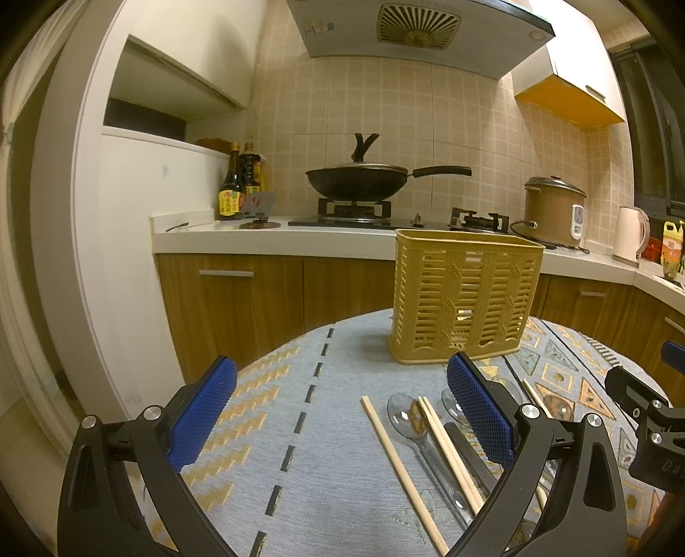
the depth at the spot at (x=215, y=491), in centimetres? It's roughly 12.6 centimetres from the lens.
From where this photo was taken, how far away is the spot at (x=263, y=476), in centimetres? I'd say 14.7 centimetres.
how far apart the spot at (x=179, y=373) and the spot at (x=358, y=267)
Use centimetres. ~61.0 centimetres
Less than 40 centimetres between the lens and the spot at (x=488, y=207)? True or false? False.
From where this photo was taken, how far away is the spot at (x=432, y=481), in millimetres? 142 millimetres, roughly.
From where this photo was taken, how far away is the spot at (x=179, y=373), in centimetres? The depth is 64.2 centimetres.
